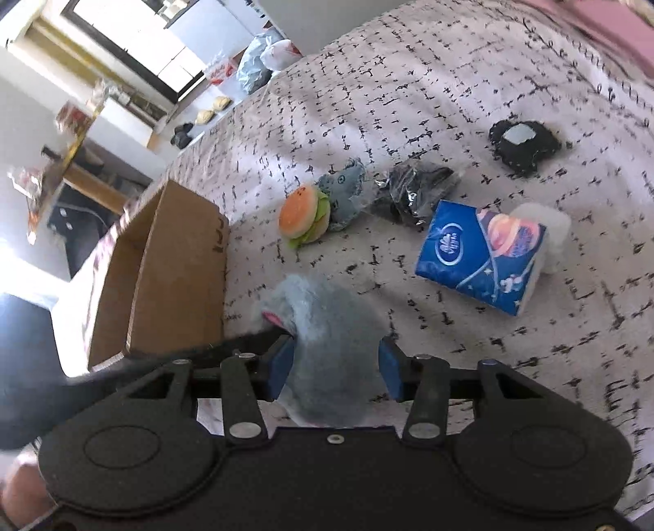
Input: After a quarter turn counterclockwise, is the blue tissue pack below or above the burger-shaped plush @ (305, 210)?
Output: Above
Input: If the gripper is at the image centre, which way, left or right, must it move in the image to get away from the blue tissue pack?
Output: Left
Input: Which of the image's two halves, right or left, should you print if you want the cardboard box @ (162, 295) out of the print?
Output: Right
Input: If the camera had to face away from the cardboard box @ (162, 295), which way would it rotate, right or left?
Output: Right
